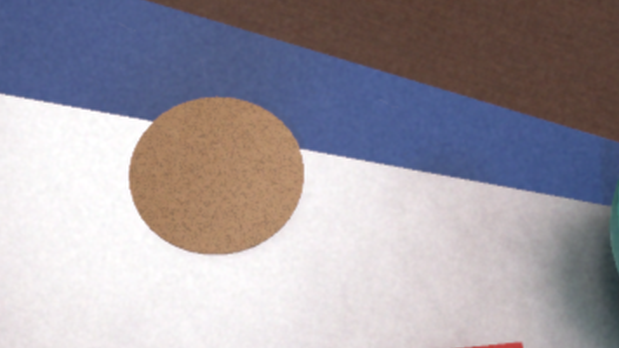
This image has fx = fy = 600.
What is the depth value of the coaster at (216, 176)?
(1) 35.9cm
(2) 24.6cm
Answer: 1
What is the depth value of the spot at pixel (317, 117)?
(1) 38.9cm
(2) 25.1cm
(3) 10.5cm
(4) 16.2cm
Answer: 1
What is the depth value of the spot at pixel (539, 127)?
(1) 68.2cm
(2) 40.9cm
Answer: 2
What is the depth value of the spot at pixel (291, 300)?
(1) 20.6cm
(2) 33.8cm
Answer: 2
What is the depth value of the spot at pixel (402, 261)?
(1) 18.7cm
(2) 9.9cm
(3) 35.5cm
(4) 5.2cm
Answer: 3
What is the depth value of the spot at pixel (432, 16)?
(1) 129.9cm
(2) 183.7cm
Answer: 1
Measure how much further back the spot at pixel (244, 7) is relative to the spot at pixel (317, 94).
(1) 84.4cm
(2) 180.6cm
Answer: 1
